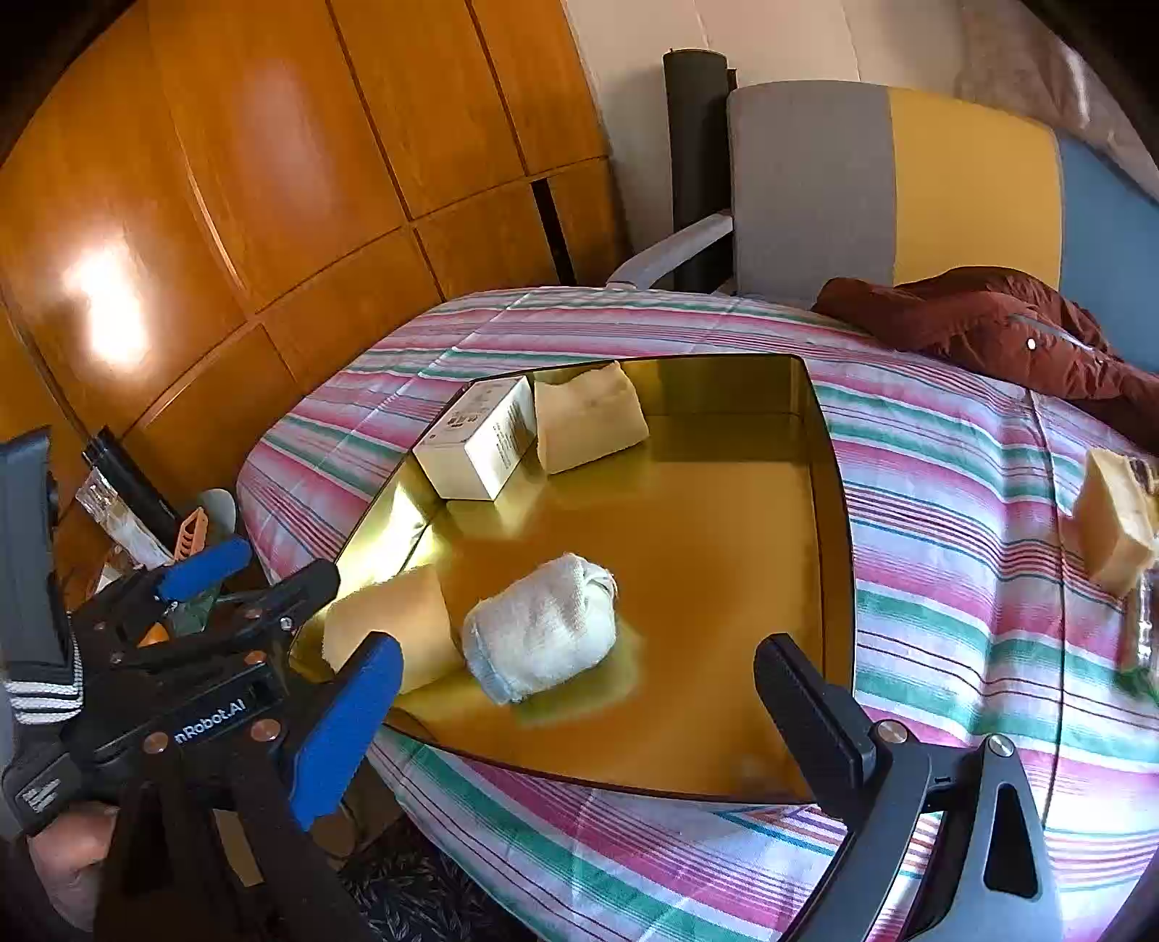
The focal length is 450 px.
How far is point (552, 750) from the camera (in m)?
0.189
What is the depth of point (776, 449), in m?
0.280
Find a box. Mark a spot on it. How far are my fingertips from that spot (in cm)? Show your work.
Where the fingertips would meet: at (581, 631), depth ≈ 12.9 cm
Box: at (472, 449), depth ≈ 28.9 cm
Forward = object depth - fingertip depth = 28.9 - 12.9 = 16.0 cm
Right of the fingertips ≈ -7.1 cm
Down from the fingertips ≈ -7.5 cm
Total distance = √(forward² + right² + down²) = √(16.0² + (-7.1)² + (-7.5)²) = 19.0 cm
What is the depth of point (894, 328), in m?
0.306
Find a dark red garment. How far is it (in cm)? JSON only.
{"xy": [923, 312], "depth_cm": 27.2}
